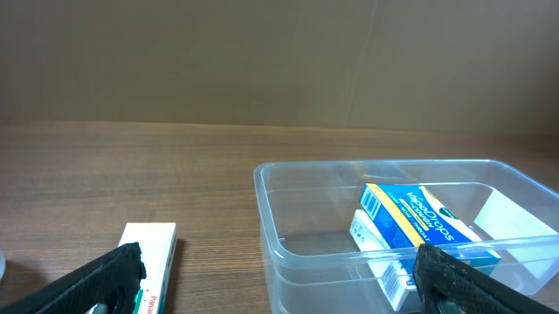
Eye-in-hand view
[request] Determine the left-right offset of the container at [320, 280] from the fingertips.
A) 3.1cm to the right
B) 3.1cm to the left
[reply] A
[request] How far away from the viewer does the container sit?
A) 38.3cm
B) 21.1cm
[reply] B
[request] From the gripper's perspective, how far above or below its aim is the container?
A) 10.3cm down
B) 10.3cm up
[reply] A
